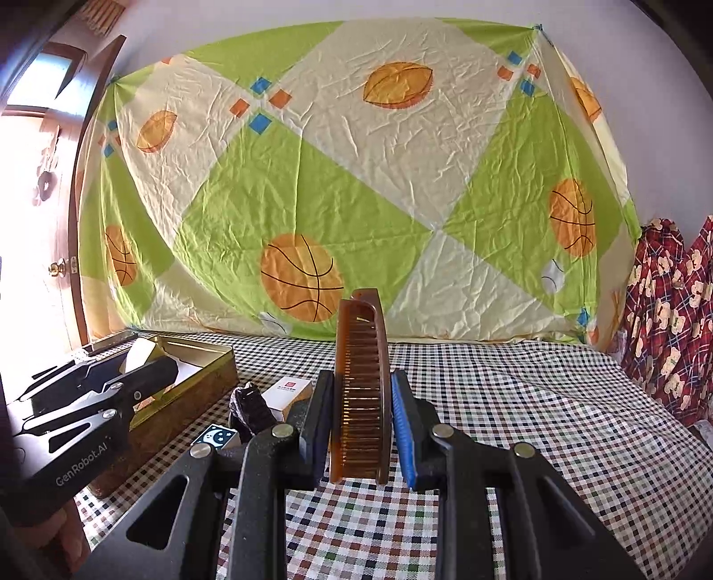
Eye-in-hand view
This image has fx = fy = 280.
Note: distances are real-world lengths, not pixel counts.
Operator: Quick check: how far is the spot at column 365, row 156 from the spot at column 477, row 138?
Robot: Approximately 21.2 cm.
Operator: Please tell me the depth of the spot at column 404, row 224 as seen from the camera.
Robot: Approximately 44.1 cm.
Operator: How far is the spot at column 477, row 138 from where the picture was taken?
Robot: Approximately 39.5 cm.
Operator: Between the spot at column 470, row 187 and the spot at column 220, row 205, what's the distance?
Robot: Approximately 45.9 cm.
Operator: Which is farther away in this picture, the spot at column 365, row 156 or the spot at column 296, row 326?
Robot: The spot at column 296, row 326.
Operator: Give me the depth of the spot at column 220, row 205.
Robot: Approximately 44.9 cm.
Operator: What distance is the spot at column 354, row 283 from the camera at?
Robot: Approximately 46.8 cm.
